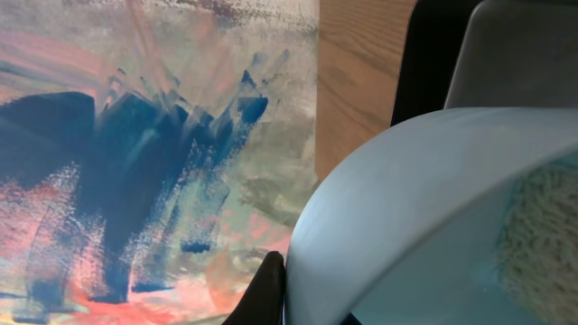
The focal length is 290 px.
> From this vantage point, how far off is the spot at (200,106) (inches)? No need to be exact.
19
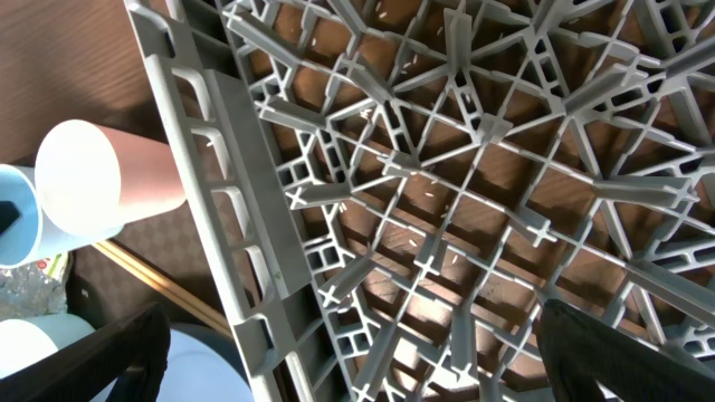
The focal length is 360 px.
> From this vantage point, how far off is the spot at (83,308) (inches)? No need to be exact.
14
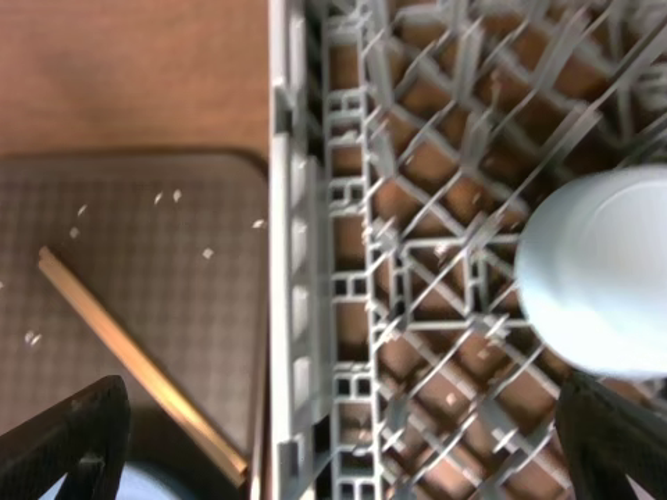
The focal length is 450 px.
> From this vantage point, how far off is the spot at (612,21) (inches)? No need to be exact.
12
